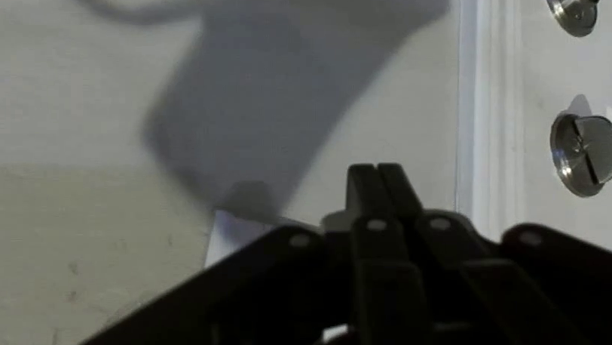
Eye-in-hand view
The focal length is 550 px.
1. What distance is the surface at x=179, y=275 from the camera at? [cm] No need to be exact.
23 centimetres
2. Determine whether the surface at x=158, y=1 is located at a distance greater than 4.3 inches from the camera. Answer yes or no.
yes
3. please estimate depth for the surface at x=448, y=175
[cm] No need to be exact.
34 centimetres
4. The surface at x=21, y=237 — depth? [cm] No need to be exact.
20 centimetres
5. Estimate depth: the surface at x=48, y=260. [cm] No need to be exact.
20 centimetres
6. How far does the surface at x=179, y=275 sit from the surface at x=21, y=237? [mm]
63 millimetres
